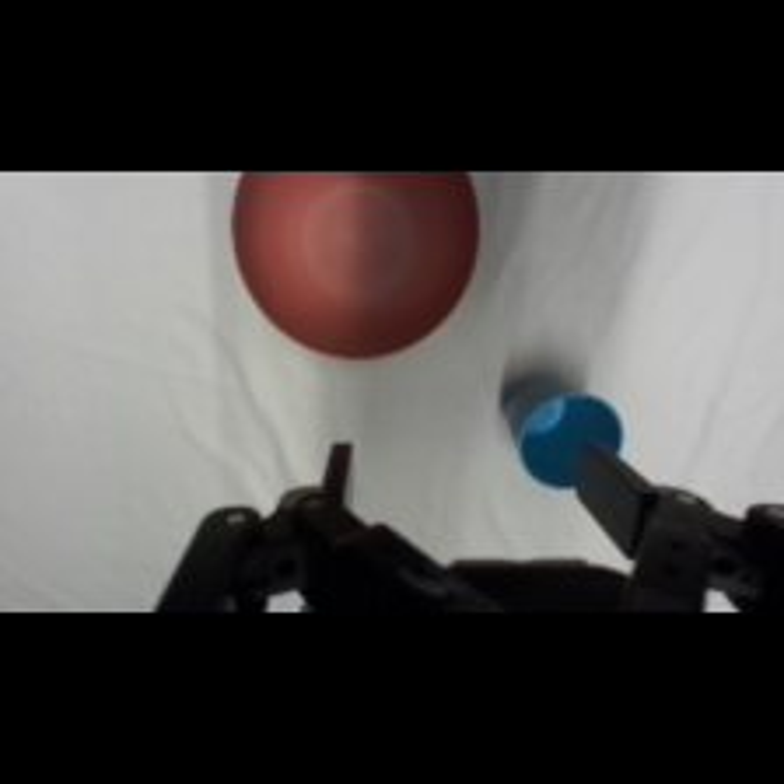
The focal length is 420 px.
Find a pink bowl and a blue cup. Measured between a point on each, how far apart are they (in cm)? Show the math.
Pink bowl: at (355, 257), depth ≈ 36.0 cm
Blue cup: at (565, 435), depth ≈ 38.5 cm
Difference across the image ≈ 24.4 cm
Depth difference = 38.5 - 36.0 = 2.5 cm
Total distance = √(difference across the image² + depth difference²) = √(24.4² + 2.5²) = 24.5 cm
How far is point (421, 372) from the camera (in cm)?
39.4
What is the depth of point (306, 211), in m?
0.35
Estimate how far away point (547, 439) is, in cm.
39.1
